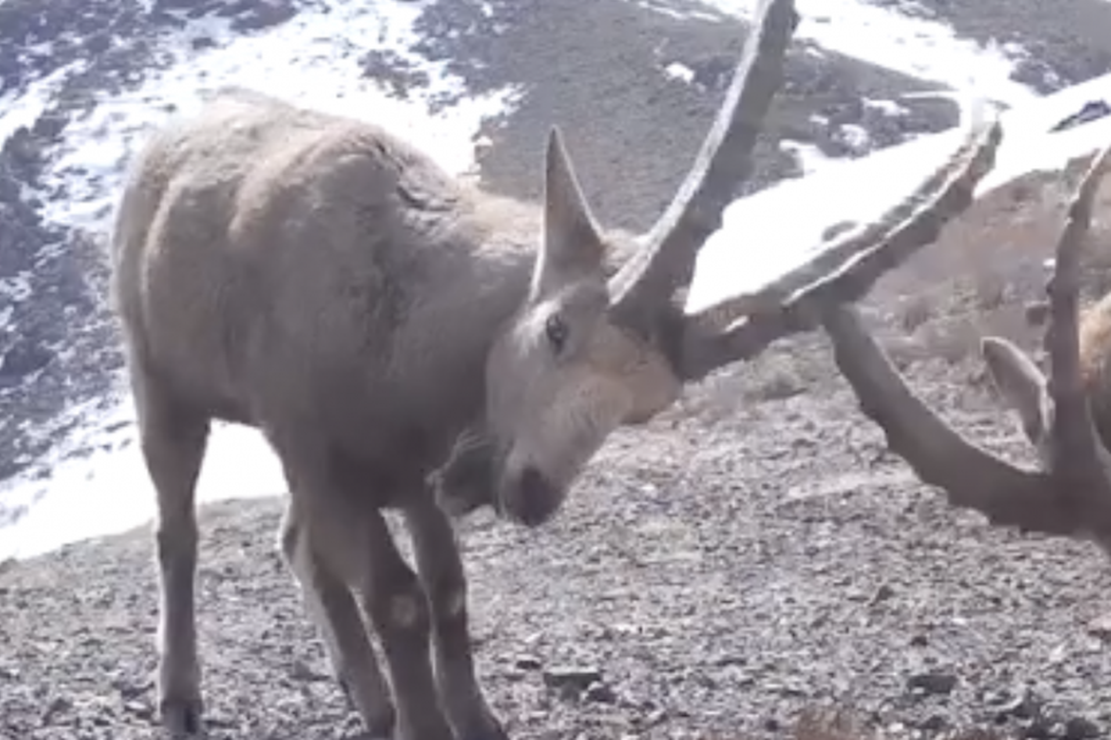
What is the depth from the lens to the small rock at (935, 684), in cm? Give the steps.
Edges: (906, 684), (957, 681)
Real size across the line of sight ≈ 24.8 cm
Apparent size = √((957 − 906)² + (684 − 681)²) = 51 px
Focal length ≈ 2340 px
Depth = focal length × real size ÷ apparent size = 2340 × 24.8 ÷ 51 = 1137.9 cm
